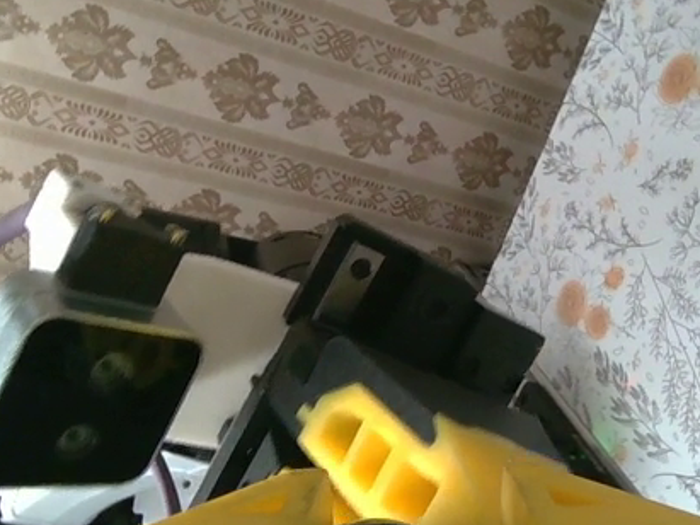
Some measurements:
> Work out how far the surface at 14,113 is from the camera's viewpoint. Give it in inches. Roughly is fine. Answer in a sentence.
The range from the camera to the surface at 14,113 is 25in.
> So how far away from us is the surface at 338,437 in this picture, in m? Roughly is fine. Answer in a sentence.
Along the camera's viewing axis, the surface at 338,437 is 0.15m out.
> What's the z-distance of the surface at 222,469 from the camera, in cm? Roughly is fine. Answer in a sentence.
From the viewpoint of this photo, the surface at 222,469 is 17cm away.
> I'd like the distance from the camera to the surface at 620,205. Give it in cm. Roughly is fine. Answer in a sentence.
Looking through the camera, the surface at 620,205 is about 53cm away.
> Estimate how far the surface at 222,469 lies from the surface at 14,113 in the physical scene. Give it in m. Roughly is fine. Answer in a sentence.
distance from the surface at 14,113 to the surface at 222,469 is roughly 0.56m
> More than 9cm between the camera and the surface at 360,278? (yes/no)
yes
